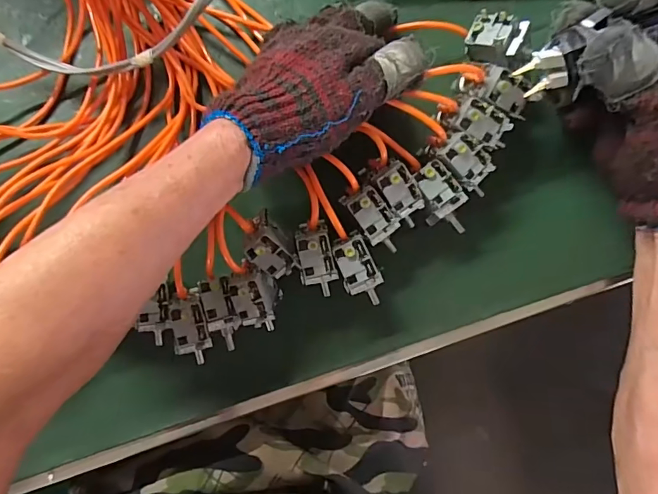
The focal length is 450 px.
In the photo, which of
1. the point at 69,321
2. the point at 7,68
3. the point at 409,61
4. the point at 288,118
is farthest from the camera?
the point at 7,68

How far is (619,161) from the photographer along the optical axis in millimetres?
319

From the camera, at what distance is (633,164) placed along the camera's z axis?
0.999 feet

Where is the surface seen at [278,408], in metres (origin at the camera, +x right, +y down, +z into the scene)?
(-0.050, 0.159, 0.437)

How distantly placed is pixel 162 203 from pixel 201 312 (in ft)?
0.34

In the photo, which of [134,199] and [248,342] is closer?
[134,199]

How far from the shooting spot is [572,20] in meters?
0.31

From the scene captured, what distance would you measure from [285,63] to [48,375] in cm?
22.3

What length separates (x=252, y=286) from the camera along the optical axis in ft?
1.02

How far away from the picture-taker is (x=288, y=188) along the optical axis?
359mm

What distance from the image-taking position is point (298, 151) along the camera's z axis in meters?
0.28

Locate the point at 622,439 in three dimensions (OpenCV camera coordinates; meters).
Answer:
(0.198, 0.131, 0.326)

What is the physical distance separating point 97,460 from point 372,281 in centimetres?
26.5

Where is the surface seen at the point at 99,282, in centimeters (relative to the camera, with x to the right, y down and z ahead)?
(-11.8, 1.8, 22.1)

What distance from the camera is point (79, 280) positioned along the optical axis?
0.710ft

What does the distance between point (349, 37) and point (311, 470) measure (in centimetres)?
33.6

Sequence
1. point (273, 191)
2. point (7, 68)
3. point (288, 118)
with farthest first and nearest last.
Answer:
point (7, 68)
point (273, 191)
point (288, 118)

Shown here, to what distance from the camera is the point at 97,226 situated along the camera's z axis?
0.737 feet

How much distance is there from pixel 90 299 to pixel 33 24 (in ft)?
1.09

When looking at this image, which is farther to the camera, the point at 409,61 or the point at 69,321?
the point at 409,61

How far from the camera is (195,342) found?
1.037 feet

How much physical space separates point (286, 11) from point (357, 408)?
36.6cm

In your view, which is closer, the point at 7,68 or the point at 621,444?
the point at 621,444
